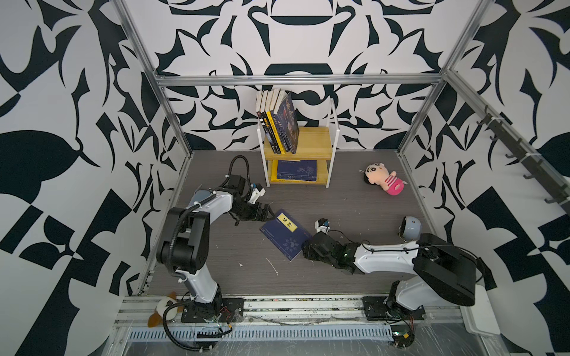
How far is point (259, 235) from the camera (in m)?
0.927
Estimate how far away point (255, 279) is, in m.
0.825
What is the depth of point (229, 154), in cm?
126.4
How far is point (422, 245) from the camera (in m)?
0.499
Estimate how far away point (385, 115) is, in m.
1.131
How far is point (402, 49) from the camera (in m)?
0.883
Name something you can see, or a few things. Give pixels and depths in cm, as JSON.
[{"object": "black deer antler book", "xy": [272, 134], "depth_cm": 85.9}, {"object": "black book standing on shelf", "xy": [260, 114], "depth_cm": 79.8}]
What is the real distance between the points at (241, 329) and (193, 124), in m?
0.925
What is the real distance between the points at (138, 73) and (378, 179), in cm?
110.9
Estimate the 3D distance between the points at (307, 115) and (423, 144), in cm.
58.9
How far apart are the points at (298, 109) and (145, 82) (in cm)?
66.5
